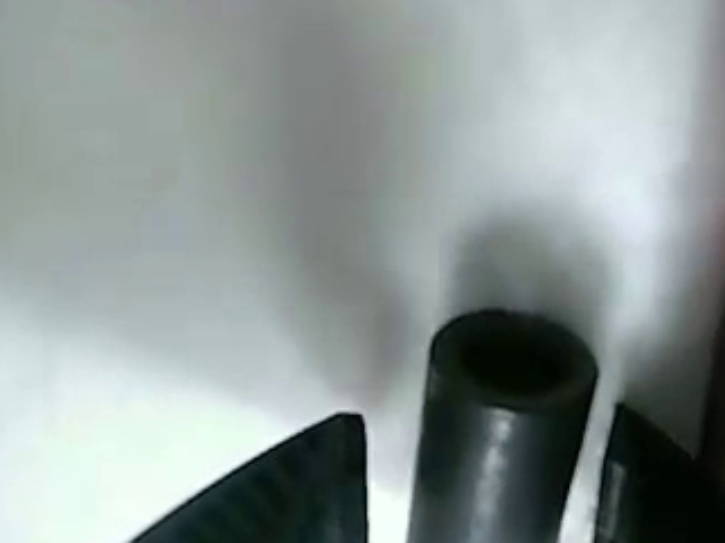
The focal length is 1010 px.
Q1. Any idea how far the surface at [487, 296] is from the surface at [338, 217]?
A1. 0.9 in

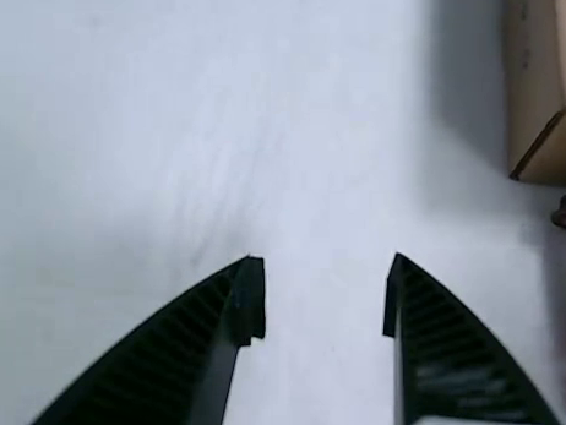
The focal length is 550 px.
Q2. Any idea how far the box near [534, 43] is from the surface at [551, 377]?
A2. 4.7 in

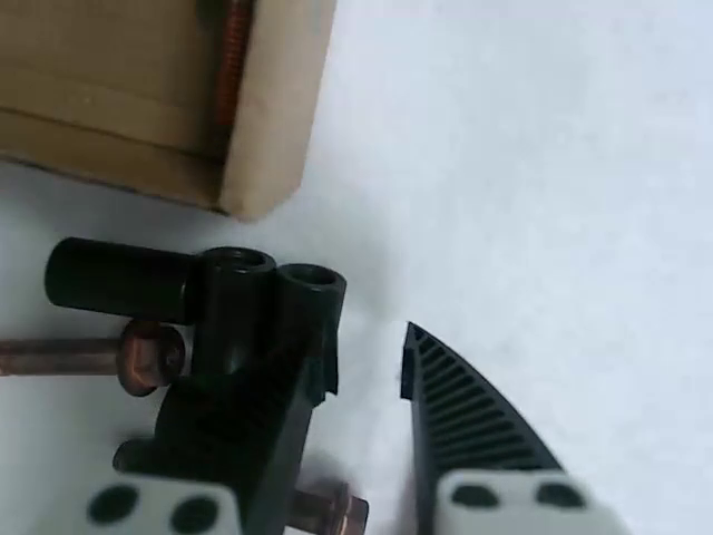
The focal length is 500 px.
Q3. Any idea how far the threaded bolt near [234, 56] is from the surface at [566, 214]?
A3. 3.5 in

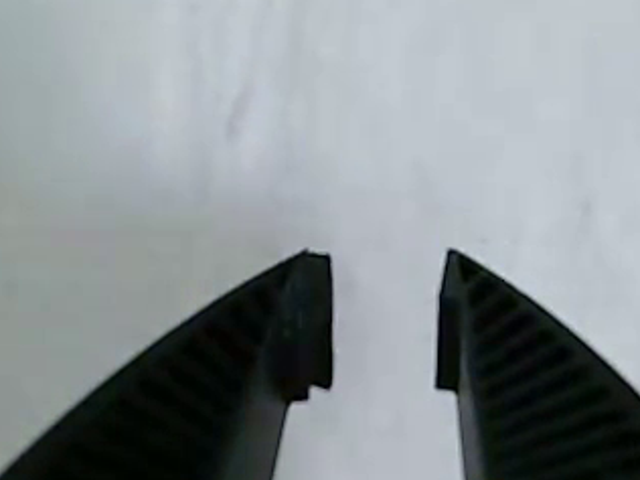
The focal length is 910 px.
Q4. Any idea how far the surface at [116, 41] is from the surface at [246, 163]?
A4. 1.8 in

